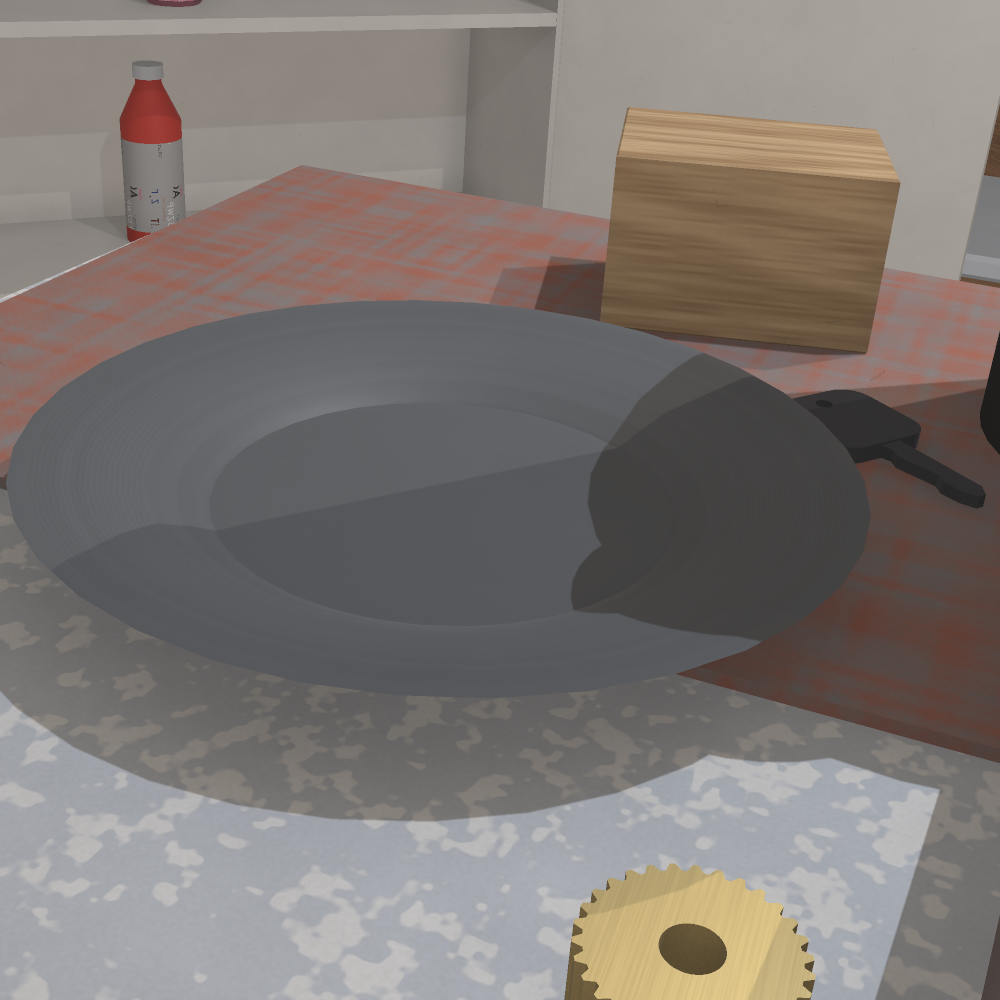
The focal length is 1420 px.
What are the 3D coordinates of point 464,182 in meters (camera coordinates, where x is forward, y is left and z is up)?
(1.701, 0.043, 0.380)

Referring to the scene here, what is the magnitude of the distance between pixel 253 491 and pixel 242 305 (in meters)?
0.11

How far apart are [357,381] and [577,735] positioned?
0.11 meters

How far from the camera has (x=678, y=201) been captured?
0.34m

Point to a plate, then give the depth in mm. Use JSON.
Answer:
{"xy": [438, 498], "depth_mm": 265}

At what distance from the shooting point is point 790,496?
257 mm

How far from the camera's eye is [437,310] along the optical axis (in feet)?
1.06

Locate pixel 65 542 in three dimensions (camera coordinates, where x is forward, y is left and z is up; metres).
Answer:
(0.224, 0.068, -0.007)

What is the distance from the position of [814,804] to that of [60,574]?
11.7cm

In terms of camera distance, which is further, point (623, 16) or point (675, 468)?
point (623, 16)

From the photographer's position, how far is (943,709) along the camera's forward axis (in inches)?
8.76

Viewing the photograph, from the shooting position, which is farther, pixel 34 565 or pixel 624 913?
pixel 34 565

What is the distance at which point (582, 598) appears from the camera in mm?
237

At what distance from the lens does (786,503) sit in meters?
0.26

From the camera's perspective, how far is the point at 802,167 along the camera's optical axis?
33.8 centimetres

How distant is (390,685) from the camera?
0.20 metres

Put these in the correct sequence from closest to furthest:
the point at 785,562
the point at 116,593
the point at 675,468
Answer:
the point at 116,593
the point at 785,562
the point at 675,468
